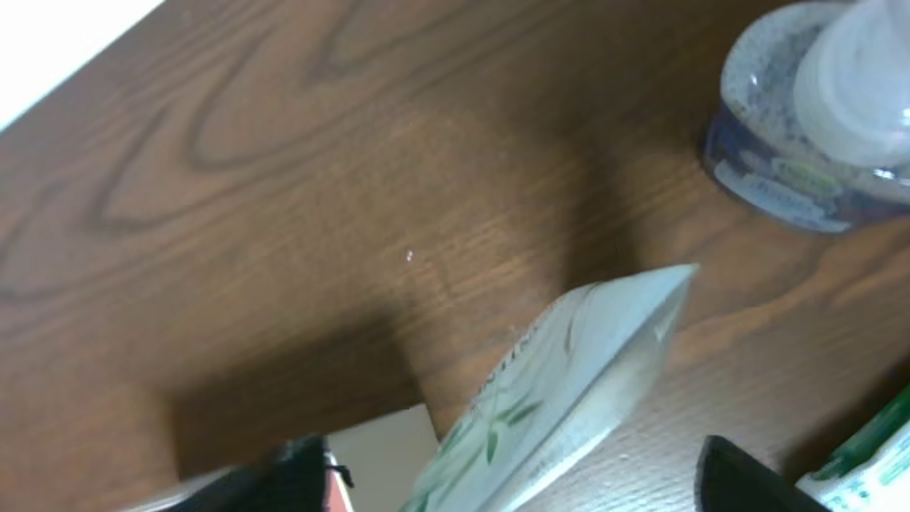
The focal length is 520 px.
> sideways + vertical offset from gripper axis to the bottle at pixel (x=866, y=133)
Go 9.0 cm to the right and 5.2 cm up.
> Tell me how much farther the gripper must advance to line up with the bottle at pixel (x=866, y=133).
6.2 cm in the pointing direction.
